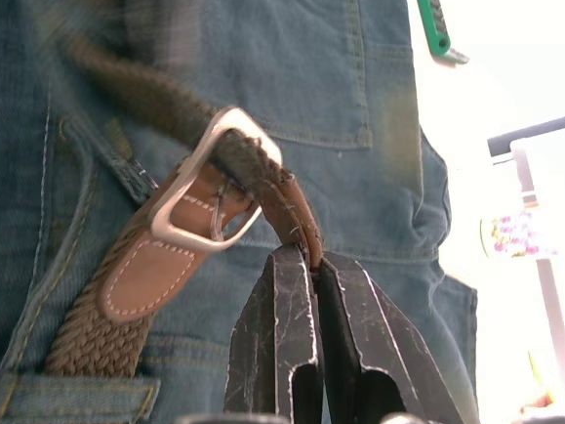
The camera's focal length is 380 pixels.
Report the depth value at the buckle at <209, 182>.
11.8 centimetres
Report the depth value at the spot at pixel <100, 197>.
15.3 centimetres
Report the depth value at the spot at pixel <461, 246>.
50.1 centimetres
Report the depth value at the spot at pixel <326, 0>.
30.9 centimetres
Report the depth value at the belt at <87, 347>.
12.7 centimetres
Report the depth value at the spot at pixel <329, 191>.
27.4 centimetres
